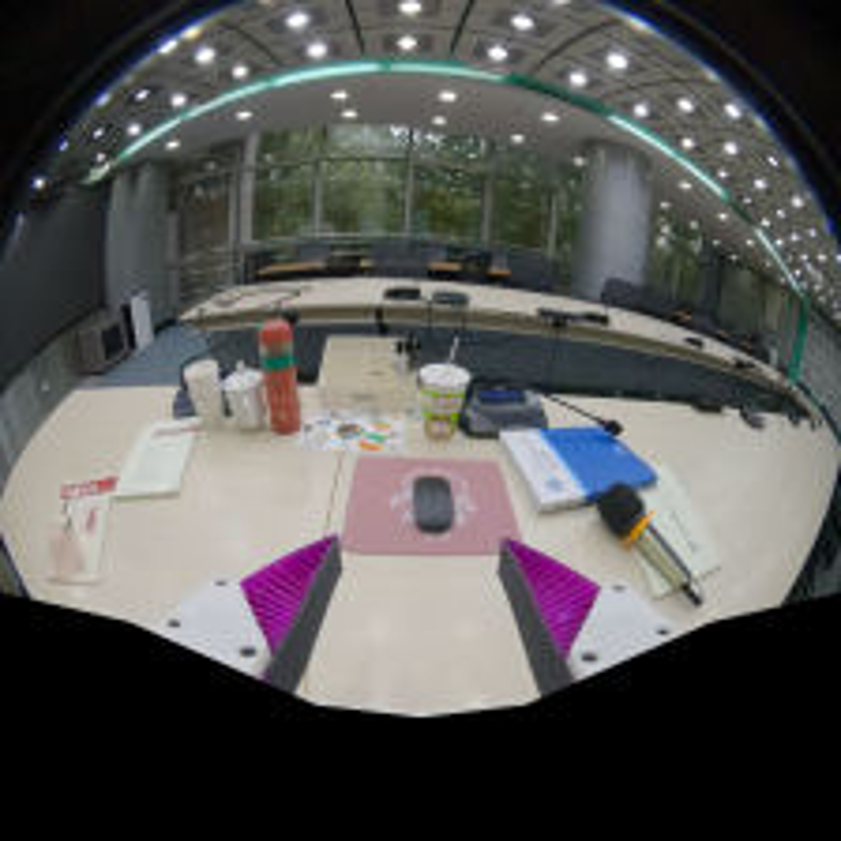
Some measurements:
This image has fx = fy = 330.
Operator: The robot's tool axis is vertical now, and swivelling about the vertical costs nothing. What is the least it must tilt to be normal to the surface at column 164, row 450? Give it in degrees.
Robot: 0
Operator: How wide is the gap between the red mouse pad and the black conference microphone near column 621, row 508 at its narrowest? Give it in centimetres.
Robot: 13
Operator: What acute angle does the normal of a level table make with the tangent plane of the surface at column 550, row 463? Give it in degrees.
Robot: 88
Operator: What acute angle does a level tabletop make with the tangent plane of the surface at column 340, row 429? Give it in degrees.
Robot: 1
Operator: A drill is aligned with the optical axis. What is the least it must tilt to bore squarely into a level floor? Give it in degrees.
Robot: 57
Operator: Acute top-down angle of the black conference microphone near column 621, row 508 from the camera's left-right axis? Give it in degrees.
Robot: 50
